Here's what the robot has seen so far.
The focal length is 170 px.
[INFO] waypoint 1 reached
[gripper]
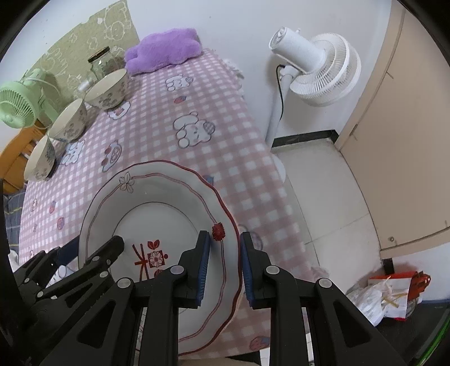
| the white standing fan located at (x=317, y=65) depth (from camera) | 343 mm |
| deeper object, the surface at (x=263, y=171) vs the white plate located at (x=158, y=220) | The surface at (x=263, y=171) |
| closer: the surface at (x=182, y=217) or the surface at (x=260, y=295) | The surface at (x=260, y=295) |
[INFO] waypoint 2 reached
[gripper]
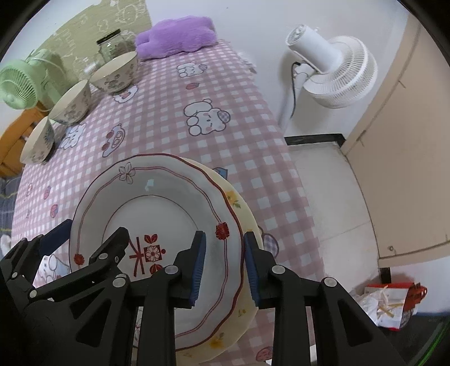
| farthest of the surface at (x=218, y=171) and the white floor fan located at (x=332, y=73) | The white floor fan located at (x=332, y=73) |
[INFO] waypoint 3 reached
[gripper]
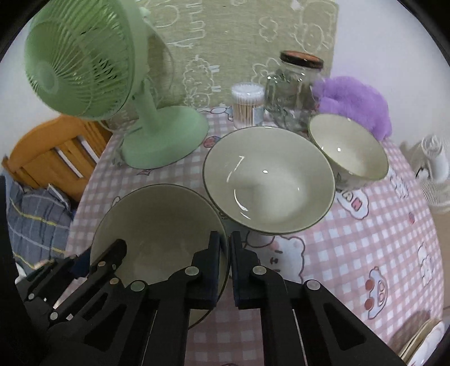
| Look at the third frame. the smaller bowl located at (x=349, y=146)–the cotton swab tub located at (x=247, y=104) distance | 174 mm |
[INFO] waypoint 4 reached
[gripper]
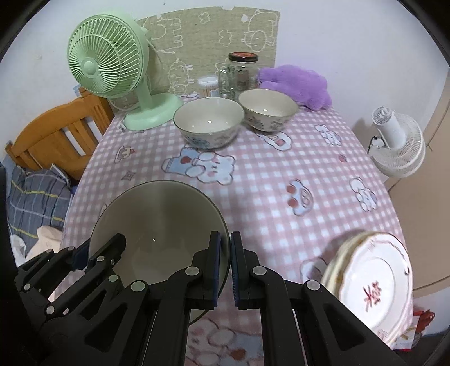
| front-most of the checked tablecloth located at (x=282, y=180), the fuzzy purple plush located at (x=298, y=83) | The checked tablecloth |
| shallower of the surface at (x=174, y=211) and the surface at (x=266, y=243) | The surface at (x=174, y=211) |
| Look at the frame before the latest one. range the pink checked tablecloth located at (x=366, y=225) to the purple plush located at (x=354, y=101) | 240 mm |
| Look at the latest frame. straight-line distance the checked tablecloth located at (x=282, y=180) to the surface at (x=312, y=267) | 154 mm |
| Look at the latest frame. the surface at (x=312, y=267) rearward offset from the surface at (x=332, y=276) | 47 mm |
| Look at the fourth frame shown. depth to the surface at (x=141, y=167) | 313 mm |
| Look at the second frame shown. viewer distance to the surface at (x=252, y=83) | 267 mm |
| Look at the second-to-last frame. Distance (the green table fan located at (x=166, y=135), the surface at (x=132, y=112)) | 177 mm |
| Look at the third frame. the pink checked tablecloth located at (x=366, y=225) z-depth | 178 mm |
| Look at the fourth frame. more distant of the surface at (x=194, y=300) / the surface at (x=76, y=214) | The surface at (x=76, y=214) |
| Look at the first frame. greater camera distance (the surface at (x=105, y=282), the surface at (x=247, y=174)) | The surface at (x=247, y=174) |
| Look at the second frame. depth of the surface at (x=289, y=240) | 166 mm |
